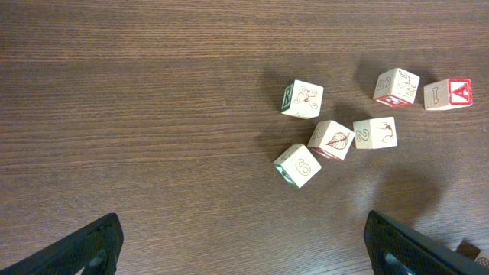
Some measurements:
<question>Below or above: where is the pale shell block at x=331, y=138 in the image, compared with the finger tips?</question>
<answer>above</answer>
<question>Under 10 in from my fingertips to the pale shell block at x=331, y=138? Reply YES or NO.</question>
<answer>YES</answer>
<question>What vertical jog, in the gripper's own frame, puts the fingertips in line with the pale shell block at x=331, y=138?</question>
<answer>down: 1.4 in</answer>
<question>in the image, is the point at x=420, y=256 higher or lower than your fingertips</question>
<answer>lower</answer>
